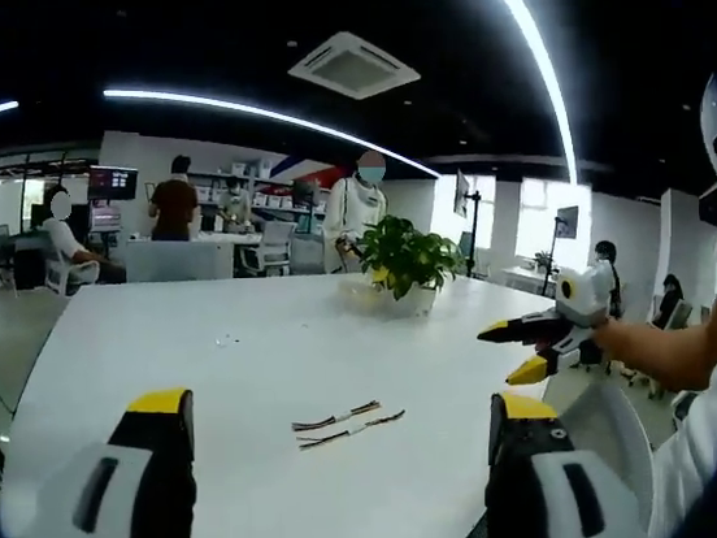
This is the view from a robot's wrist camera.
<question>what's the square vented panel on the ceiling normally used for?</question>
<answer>cooling or heating the room</answer>
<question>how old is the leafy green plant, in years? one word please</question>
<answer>unknown</answer>
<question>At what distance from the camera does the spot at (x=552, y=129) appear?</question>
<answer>Approx. 2.89 meters</answer>
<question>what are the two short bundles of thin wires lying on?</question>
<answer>they're lying on the big white table.</answer>
